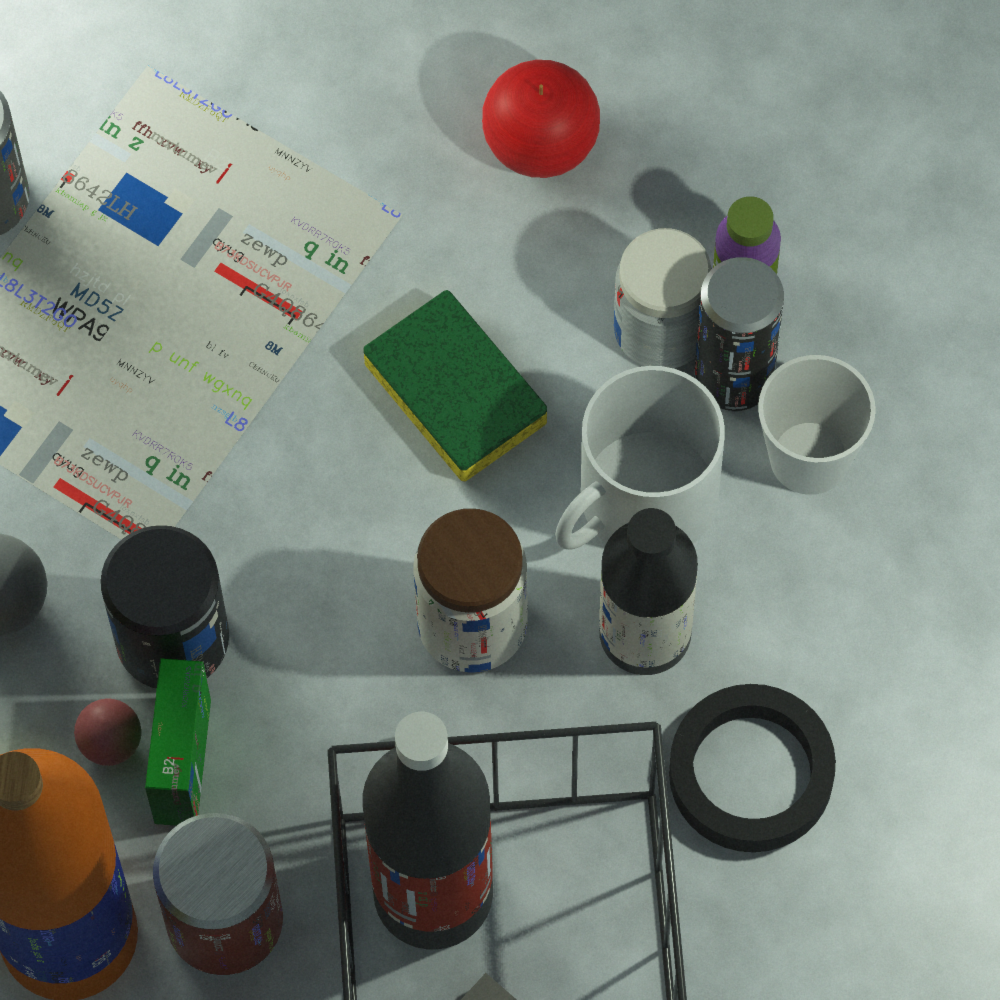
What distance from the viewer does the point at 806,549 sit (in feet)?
9.39

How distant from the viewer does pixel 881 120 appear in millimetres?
2980

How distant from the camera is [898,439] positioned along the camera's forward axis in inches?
113.82

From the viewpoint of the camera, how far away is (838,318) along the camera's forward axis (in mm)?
2925

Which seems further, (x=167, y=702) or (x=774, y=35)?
(x=774, y=35)

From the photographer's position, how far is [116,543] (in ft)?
9.41

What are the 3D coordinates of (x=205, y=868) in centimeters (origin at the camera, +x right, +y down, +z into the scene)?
(-18.0, 22.5, 266.8)

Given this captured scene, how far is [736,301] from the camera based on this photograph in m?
2.78

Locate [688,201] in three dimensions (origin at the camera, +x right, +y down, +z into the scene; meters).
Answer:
(0.127, -0.202, 2.958)

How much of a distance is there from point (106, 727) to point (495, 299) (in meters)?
0.40

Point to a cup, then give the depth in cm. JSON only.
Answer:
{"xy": [815, 421], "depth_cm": 288.9}

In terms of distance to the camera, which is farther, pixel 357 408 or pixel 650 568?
pixel 357 408

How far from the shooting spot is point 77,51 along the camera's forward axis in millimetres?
3006

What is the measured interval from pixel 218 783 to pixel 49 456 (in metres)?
0.26

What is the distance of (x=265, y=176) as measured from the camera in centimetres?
296.8

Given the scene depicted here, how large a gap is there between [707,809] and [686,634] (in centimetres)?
11.4

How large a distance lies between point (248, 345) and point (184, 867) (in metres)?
0.41
